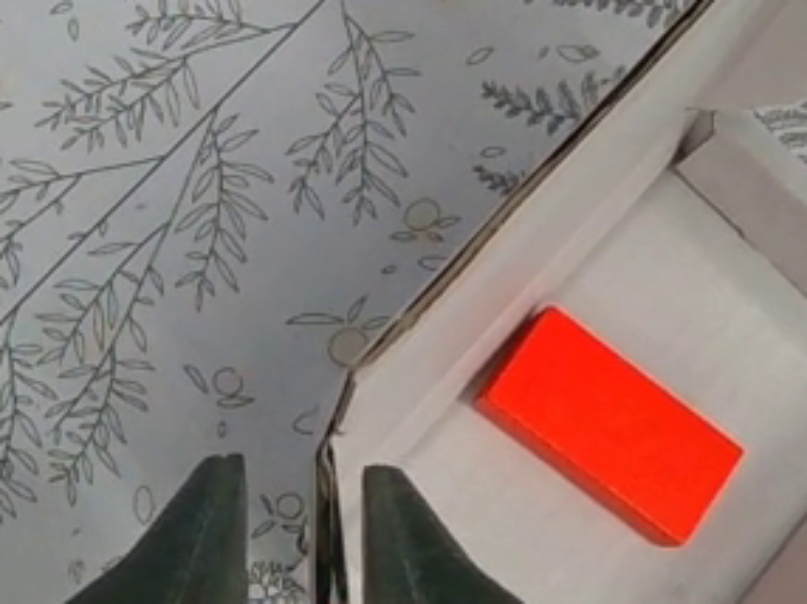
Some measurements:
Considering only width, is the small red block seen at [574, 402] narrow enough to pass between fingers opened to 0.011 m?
no
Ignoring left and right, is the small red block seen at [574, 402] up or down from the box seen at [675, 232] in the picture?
down
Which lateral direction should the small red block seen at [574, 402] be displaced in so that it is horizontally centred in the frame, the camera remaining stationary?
left
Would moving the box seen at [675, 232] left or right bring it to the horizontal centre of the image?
left
